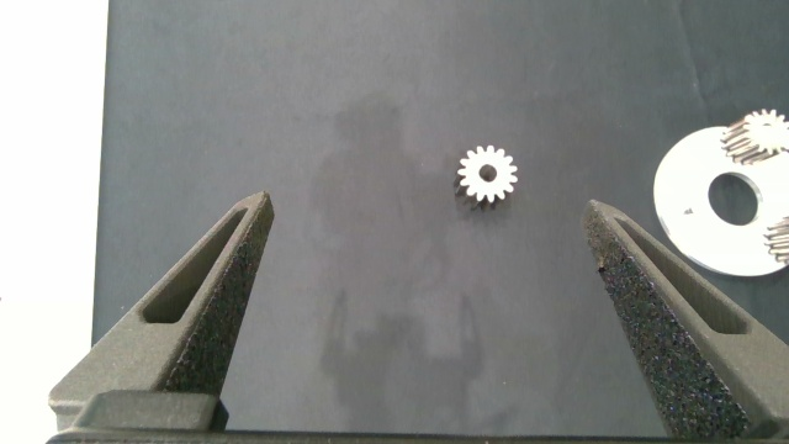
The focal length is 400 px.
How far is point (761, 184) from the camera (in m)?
0.36
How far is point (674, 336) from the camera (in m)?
0.08
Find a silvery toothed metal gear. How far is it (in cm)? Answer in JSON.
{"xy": [486, 179], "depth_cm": 35.6}
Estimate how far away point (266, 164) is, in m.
0.38
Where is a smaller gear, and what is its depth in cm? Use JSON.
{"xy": [755, 139], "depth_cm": 34.2}
